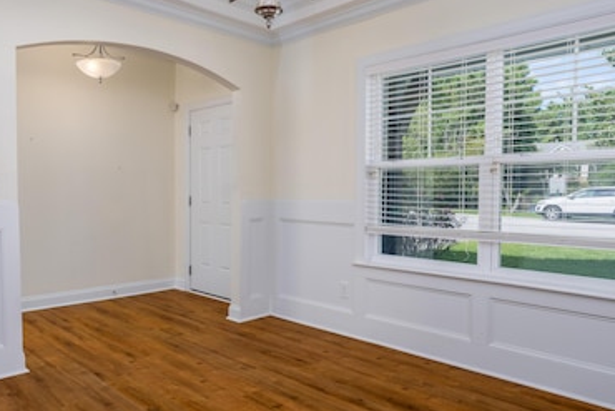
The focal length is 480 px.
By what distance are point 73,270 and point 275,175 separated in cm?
248

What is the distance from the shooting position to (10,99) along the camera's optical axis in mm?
3102

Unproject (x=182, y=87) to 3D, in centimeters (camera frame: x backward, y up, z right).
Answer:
(-590, 148, -159)

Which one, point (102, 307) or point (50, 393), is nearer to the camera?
point (50, 393)

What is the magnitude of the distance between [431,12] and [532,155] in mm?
1352

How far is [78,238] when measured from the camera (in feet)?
16.8

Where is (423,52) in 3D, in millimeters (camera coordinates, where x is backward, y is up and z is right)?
(-3798, 1180, 876)

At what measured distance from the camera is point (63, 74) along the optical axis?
497cm

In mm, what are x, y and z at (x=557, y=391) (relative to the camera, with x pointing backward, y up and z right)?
(-3174, -1183, 1571)

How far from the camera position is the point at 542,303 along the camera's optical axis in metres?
3.24

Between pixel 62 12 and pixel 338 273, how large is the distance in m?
3.06

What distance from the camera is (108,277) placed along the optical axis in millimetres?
5398

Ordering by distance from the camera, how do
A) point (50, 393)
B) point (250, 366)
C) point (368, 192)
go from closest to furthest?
point (50, 393), point (250, 366), point (368, 192)

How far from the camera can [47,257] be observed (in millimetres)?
4906

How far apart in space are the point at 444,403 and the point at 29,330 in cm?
353

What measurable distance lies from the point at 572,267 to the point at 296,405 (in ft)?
6.53

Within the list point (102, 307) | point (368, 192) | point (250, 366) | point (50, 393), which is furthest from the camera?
point (102, 307)

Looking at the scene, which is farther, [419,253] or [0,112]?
[419,253]

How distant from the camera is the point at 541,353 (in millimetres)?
3257

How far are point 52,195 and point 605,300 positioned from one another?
4.95 metres

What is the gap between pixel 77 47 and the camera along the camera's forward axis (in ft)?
16.5

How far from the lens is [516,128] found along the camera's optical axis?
134 inches

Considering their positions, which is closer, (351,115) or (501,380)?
(501,380)
